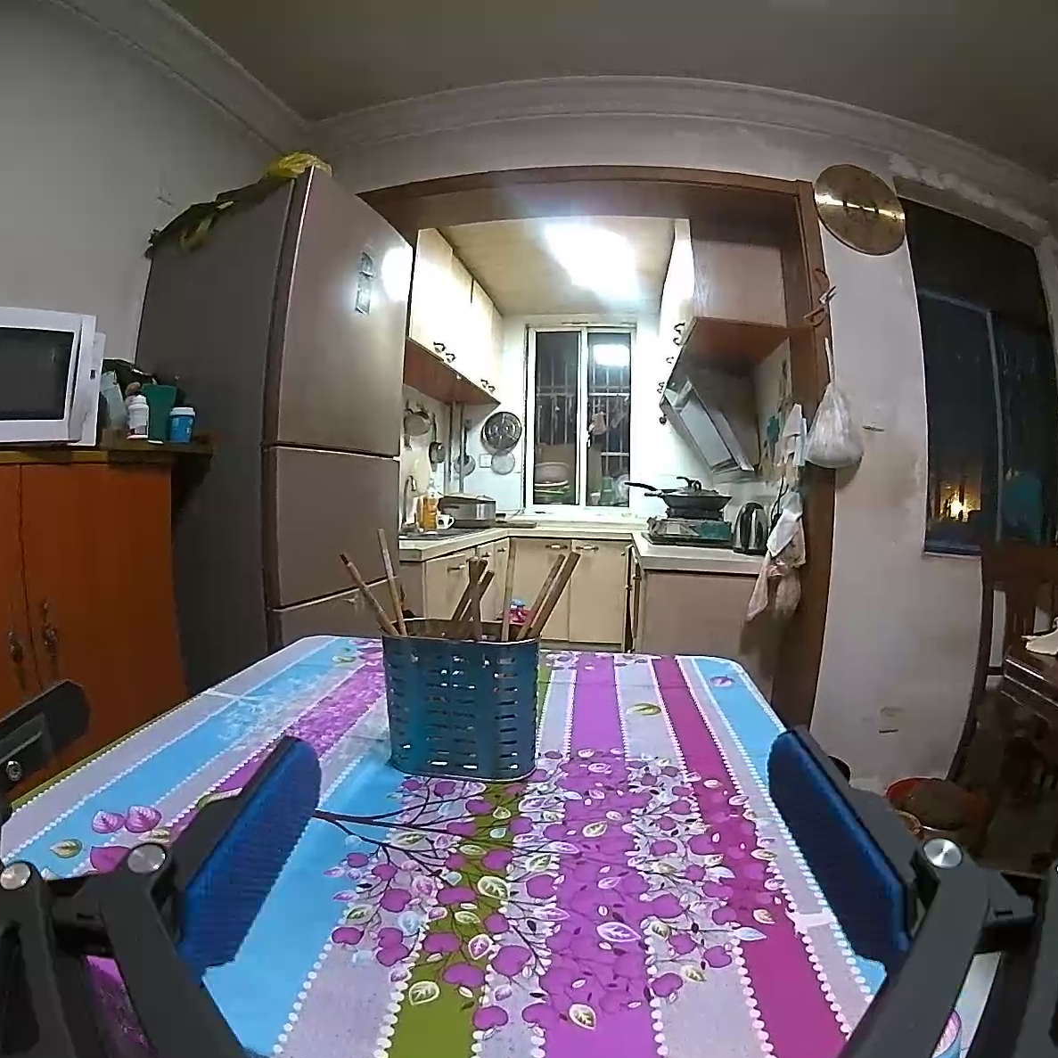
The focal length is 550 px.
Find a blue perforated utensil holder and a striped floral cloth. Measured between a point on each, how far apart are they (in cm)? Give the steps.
Blue perforated utensil holder: pixel (460, 707), depth ≈ 48.9 cm
Striped floral cloth: pixel (632, 892), depth ≈ 34.2 cm
Offset across the image ≈ 17.6 cm
Depth offset = 48.9 - 34.2 = 14.7 cm
Distance = √(offset across the image² + depth offset²) = √(17.6² + 14.7²) = 22.9 cm
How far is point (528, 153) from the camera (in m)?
1.445
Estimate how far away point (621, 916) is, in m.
0.319
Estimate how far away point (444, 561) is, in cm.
223.4
